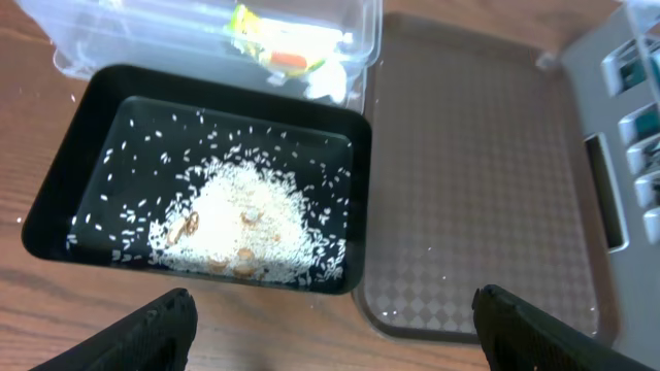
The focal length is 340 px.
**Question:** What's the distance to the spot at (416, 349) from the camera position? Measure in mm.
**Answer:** approximately 318 millimetres

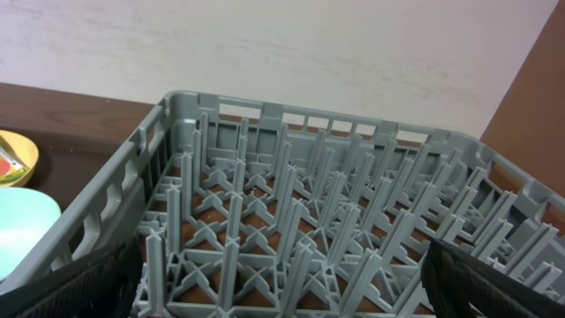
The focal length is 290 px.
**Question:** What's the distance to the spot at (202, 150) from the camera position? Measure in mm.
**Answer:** approximately 390 millimetres

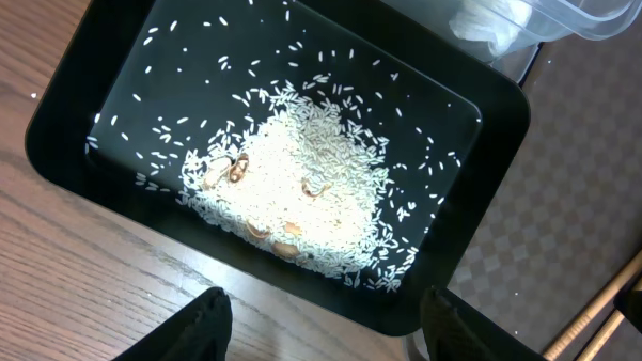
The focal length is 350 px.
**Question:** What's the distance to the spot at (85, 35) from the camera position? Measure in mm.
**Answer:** approximately 203 millimetres

